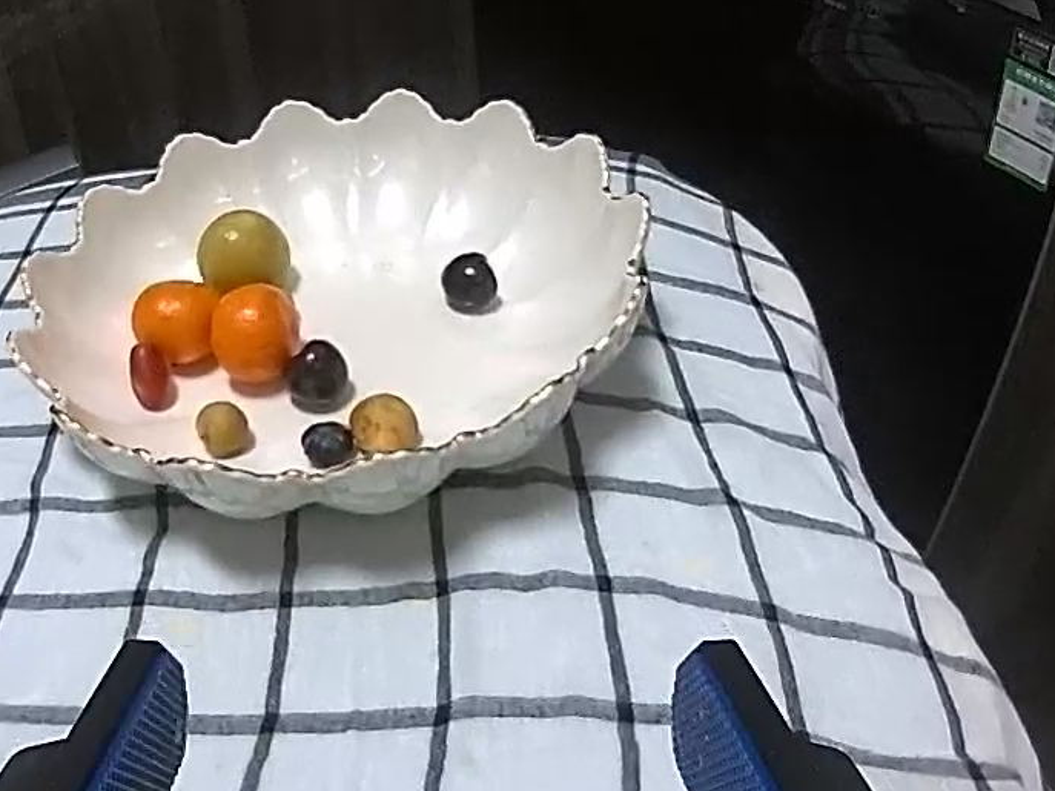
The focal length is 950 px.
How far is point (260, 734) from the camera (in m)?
0.306
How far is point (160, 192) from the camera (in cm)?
48.7
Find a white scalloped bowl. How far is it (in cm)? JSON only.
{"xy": [415, 201], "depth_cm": 50.4}
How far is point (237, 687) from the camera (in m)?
0.321
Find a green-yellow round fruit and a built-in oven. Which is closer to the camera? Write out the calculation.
Green-yellow round fruit: at (244, 251), depth ≈ 45.7 cm
Built-in oven: at (783, 19), depth ≈ 56.4 cm
Compare the depths: 45.7 < 56.4
Answer: green-yellow round fruit
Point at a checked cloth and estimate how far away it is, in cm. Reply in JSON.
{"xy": [415, 650], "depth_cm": 32.8}
